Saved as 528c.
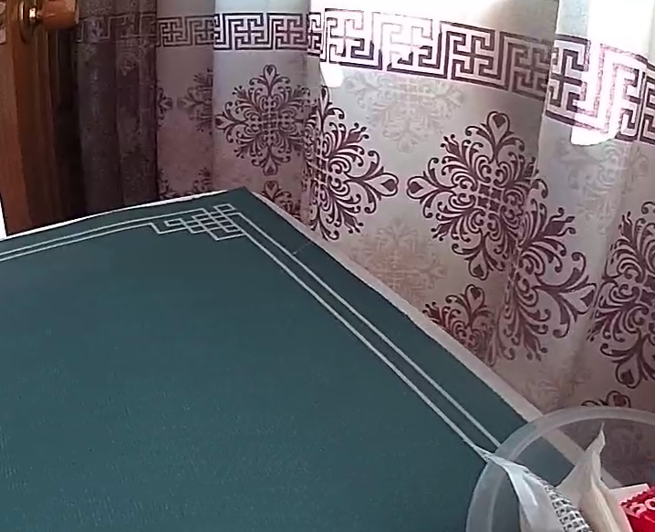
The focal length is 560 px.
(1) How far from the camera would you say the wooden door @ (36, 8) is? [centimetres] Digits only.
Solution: 62.6
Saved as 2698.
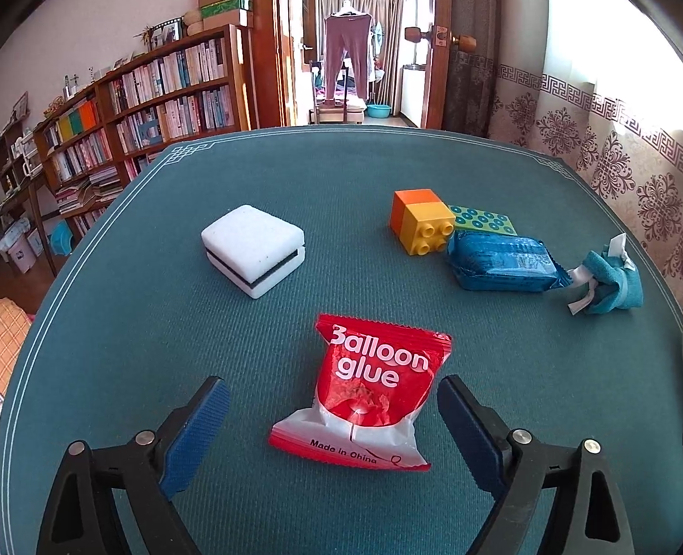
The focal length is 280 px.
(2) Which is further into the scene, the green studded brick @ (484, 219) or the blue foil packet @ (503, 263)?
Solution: green studded brick
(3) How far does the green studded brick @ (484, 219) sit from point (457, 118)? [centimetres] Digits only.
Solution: 85.8
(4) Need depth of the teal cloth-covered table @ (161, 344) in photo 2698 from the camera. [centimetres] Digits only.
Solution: 14.4
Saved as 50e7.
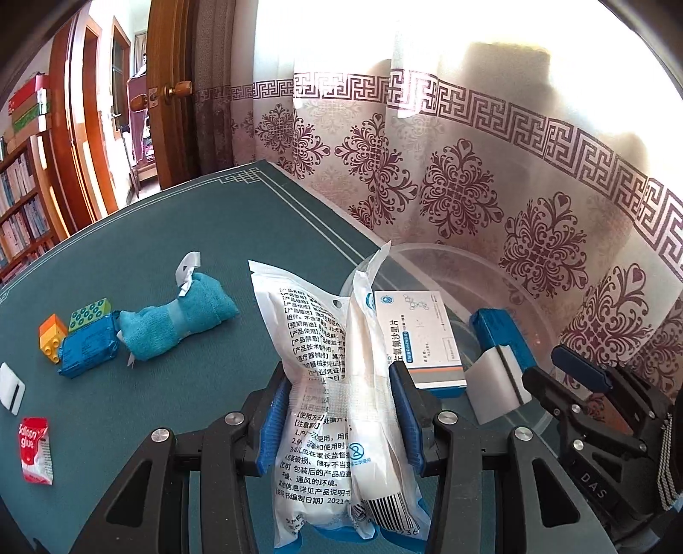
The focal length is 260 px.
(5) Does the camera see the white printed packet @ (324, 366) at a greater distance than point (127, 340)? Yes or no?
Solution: No
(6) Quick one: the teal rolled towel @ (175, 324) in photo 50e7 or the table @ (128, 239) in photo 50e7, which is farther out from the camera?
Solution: table
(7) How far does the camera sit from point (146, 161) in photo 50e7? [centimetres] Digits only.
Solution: 208.6
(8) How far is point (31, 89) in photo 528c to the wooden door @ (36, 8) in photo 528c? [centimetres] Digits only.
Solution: 12.2
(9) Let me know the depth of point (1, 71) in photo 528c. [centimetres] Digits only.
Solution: 59.0
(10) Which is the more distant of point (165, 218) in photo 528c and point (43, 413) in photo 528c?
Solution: point (165, 218) in photo 528c
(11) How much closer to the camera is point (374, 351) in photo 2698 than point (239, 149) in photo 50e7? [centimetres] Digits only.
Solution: 61.6
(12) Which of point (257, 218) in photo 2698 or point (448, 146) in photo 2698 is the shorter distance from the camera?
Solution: point (257, 218) in photo 2698
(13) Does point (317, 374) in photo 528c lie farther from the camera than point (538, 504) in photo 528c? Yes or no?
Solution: Yes
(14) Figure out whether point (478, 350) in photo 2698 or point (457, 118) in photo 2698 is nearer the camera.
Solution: point (478, 350) in photo 2698
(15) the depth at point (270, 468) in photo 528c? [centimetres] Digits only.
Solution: 25.9
